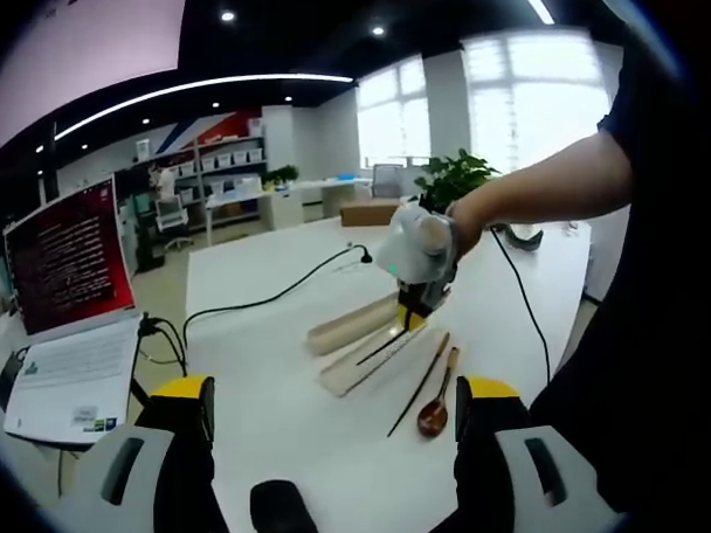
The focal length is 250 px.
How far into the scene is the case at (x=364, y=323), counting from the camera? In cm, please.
~46.2 centimeters
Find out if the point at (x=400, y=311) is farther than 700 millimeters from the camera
no
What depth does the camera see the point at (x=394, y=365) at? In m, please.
~0.379 meters
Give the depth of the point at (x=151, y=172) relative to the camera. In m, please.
~3.313 meters
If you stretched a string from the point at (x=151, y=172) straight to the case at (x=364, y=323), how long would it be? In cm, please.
~524.6 centimeters
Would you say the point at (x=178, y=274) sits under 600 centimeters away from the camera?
yes
